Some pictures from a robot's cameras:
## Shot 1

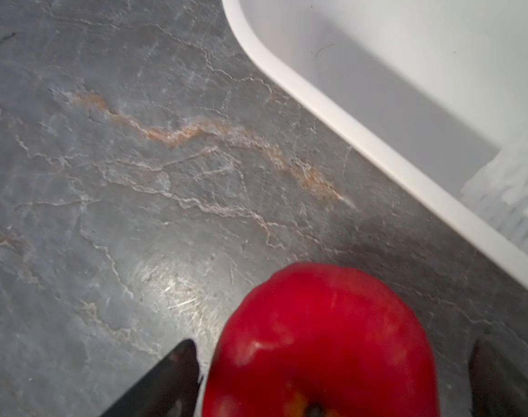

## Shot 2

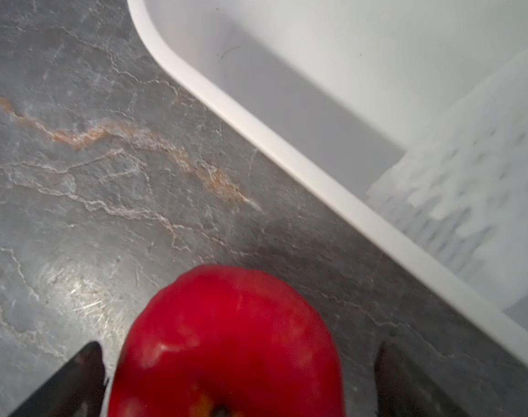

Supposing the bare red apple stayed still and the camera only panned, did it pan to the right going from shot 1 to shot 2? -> Yes
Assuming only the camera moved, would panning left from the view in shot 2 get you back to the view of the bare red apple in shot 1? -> Yes
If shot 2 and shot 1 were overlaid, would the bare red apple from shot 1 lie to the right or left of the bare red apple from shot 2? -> Right
